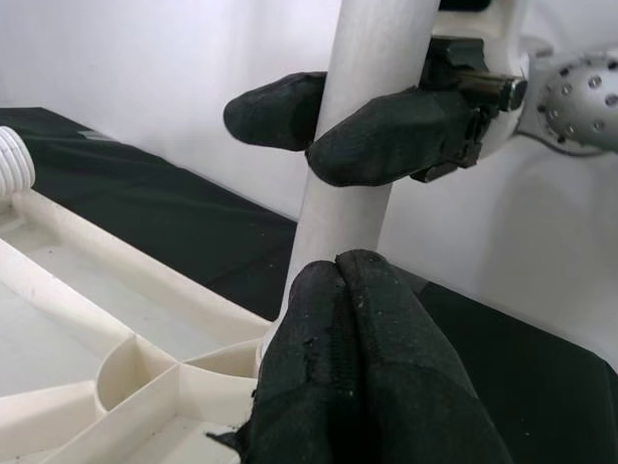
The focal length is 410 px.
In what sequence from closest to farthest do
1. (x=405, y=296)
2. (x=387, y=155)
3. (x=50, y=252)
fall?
(x=405, y=296), (x=387, y=155), (x=50, y=252)

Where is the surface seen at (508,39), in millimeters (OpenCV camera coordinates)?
(88, -85, 176)

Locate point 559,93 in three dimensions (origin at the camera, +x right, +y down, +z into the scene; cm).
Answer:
(13.8, -7.7, 22.1)

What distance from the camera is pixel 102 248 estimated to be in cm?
29.1

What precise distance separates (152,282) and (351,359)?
0.237m

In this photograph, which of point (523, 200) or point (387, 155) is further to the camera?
point (523, 200)

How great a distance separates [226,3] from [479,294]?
0.422m

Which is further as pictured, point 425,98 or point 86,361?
point 86,361

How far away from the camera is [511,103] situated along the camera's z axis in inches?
6.00

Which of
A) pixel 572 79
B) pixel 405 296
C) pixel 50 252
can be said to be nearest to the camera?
pixel 405 296

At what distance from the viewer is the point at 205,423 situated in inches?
7.65

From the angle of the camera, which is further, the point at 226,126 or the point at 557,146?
the point at 557,146

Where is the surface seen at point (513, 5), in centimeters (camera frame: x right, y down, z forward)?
(8.6, -9.6, 16.8)

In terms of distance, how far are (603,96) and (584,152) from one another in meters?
0.035

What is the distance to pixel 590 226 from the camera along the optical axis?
34.7 centimetres

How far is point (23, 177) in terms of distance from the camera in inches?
11.33

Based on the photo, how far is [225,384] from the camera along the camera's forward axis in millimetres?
191

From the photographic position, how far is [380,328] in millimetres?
65

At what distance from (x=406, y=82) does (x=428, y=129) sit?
27mm

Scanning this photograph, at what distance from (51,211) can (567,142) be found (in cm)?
35.3

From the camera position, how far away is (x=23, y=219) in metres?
0.311

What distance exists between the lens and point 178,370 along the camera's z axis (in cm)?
19.4

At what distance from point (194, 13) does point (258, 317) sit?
407mm
